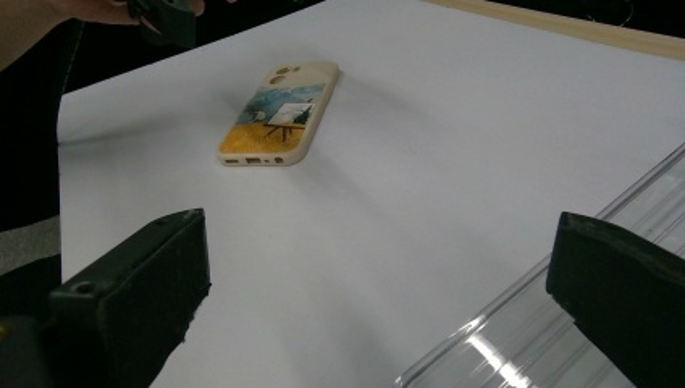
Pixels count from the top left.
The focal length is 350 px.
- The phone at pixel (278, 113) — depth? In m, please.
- Approximately 0.325 m.
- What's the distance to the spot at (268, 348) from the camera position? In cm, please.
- Approximately 18.3 cm.
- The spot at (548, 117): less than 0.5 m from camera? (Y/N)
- Y.
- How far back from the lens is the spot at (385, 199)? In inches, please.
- Approximately 9.4 in.
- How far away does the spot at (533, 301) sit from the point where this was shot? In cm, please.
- Approximately 17.2 cm.
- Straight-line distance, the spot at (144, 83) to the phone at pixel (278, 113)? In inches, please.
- Approximately 10.3 in.
